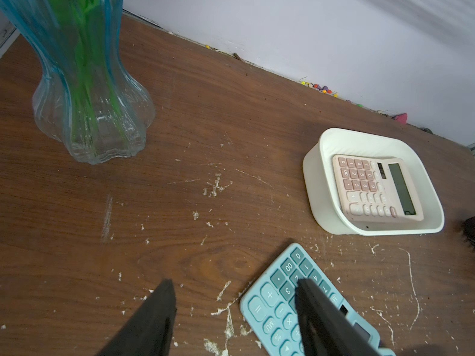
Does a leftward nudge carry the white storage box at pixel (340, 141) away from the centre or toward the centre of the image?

Toward the centre.

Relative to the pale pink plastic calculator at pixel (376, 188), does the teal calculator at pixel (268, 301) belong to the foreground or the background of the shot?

The foreground.

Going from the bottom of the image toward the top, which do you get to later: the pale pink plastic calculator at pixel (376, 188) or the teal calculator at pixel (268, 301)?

The pale pink plastic calculator.

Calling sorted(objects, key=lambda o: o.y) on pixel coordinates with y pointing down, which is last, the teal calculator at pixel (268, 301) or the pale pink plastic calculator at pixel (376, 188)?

The teal calculator.

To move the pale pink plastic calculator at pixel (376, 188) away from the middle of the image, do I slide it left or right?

Right.

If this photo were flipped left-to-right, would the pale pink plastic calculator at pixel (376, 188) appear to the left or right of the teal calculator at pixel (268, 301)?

Left.

